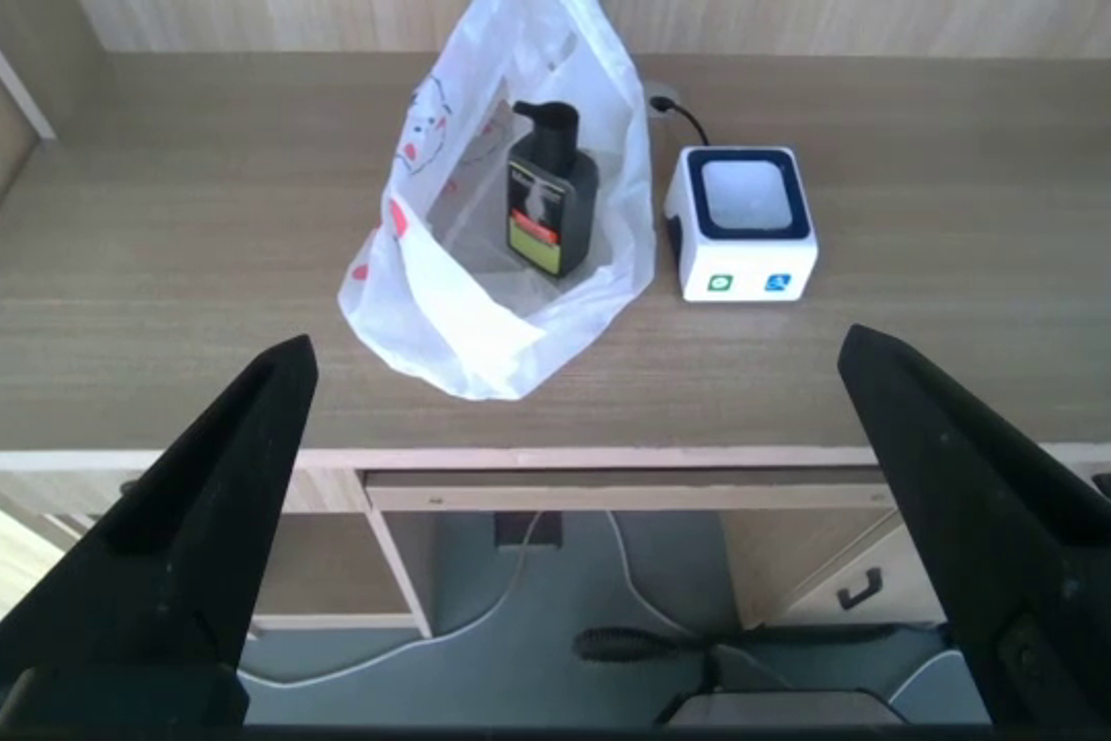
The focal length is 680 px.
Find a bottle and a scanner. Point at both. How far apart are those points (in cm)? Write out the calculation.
Bottle: at (548, 196), depth ≈ 45.7 cm
Scanner: at (745, 223), depth ≈ 47.9 cm
Gap across the image ≈ 14.1 cm
Depth gap = 47.9 − 45.7 = 2.2 cm
Straight-line distance = √(gap across the image² + depth gap²) = √(14.1² + 2.2²) = 14.3 cm
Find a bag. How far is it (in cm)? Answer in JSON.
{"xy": [472, 309], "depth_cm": 39.5}
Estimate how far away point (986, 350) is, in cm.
49.4
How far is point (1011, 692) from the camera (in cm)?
8.5
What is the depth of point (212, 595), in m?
0.088
